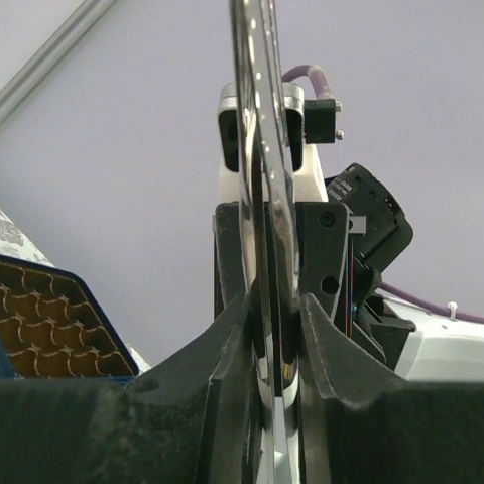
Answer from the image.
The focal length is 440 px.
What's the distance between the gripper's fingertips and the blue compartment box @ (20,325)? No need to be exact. Around 42 centimetres
